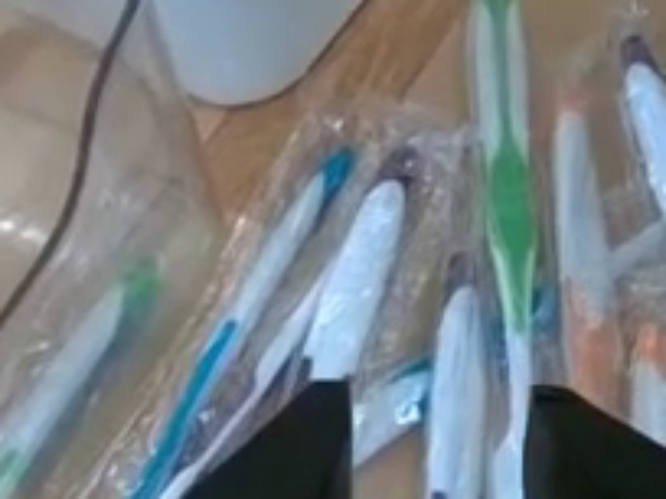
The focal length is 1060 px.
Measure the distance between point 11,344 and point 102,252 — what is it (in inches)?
1.33

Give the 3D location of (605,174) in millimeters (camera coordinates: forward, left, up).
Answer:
(270, -69, 19)

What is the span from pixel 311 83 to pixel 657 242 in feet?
0.363

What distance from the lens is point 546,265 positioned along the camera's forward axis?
257 mm

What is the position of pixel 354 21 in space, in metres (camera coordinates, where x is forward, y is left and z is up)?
(0.318, -0.006, 0.068)

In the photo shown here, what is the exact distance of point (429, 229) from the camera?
0.870 feet

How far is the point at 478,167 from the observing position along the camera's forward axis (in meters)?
0.271

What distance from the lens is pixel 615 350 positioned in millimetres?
247

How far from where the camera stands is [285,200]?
28.6 centimetres

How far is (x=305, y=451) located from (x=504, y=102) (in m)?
0.210

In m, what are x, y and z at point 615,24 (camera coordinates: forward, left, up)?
(0.291, -0.078, 0.062)

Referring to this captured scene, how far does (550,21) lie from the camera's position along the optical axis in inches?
11.99

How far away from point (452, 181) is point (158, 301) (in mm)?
82

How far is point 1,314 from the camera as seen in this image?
0.288m

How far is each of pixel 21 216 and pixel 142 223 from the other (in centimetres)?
4.4

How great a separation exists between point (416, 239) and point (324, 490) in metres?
0.187

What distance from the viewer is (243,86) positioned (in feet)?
0.989

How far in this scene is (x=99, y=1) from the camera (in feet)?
0.854
